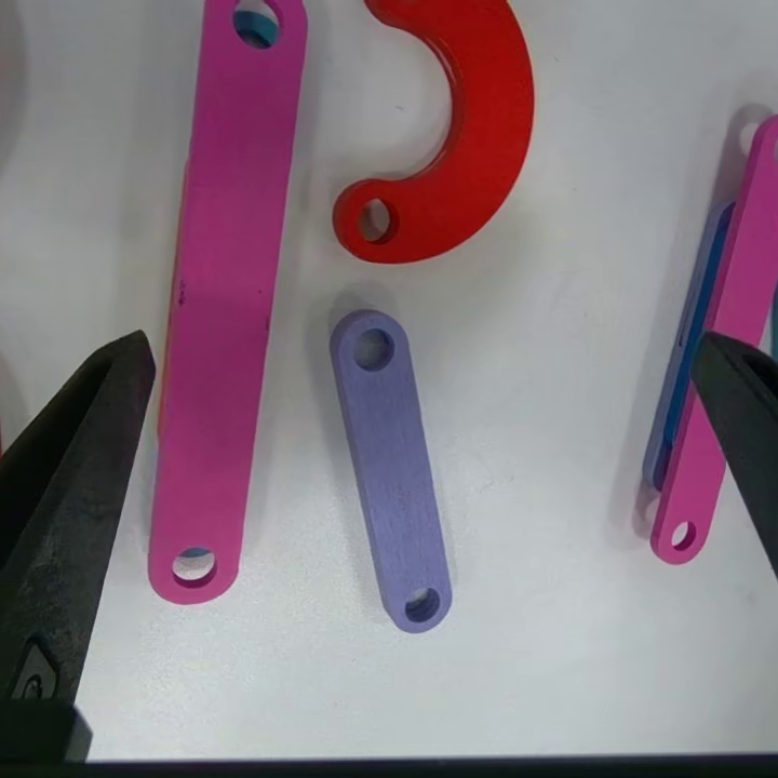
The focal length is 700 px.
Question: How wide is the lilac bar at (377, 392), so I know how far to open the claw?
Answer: Roughly 0.018 meters.

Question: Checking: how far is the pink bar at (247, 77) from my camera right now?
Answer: Roughly 0.136 meters.

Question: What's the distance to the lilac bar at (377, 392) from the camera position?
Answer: Roughly 0.164 meters.

